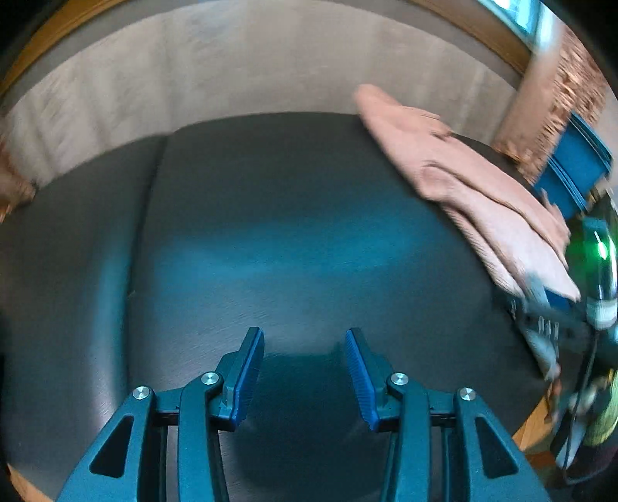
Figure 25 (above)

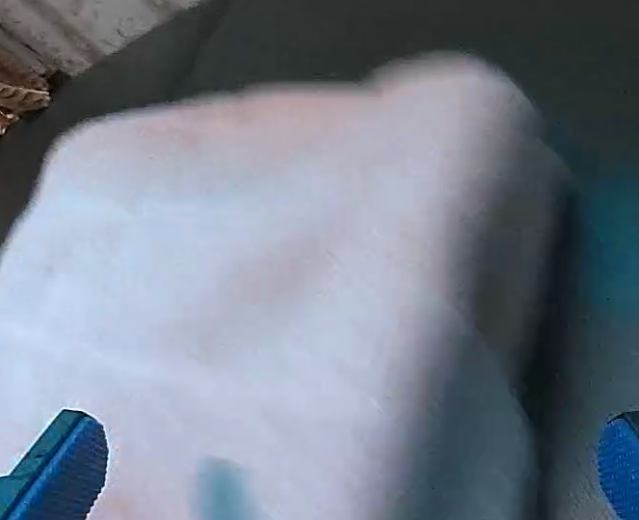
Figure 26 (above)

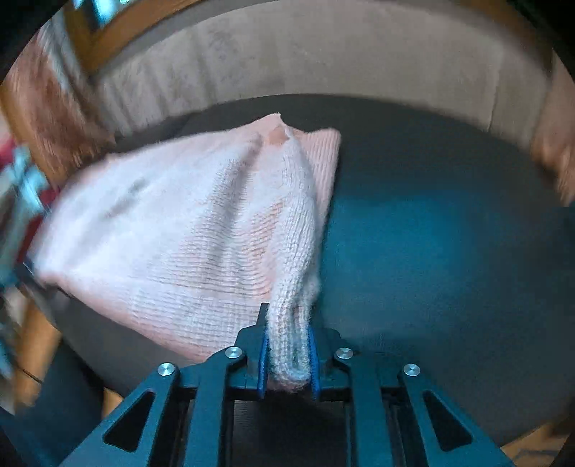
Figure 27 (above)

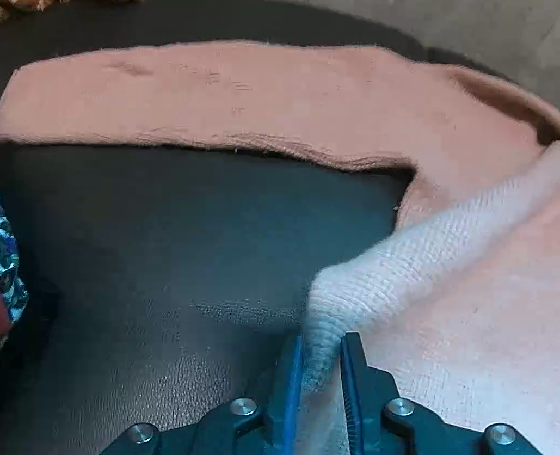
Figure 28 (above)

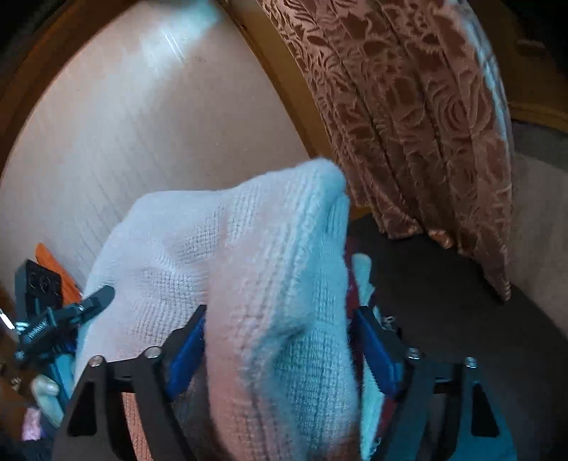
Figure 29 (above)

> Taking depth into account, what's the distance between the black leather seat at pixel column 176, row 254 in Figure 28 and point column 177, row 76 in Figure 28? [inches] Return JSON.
{"answer_in": 6.2}
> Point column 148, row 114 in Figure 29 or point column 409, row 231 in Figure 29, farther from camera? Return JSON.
{"answer": "point column 148, row 114 in Figure 29"}
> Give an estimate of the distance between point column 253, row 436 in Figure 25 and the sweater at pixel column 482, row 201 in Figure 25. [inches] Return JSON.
{"answer_in": 13.6}
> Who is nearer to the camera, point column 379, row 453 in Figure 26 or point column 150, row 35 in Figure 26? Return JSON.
{"answer": "point column 379, row 453 in Figure 26"}
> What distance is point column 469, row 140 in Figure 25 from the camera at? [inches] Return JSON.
{"answer_in": 17.2}
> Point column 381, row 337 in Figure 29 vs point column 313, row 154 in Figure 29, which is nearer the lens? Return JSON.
{"answer": "point column 381, row 337 in Figure 29"}
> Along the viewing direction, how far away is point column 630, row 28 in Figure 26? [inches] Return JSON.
{"answer_in": 8.0}
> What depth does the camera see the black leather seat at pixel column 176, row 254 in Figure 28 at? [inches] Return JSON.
{"answer_in": 7.5}
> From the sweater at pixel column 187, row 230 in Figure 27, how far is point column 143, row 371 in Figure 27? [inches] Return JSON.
{"answer_in": 4.7}
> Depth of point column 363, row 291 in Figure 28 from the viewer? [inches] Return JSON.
{"answer_in": 5.3}
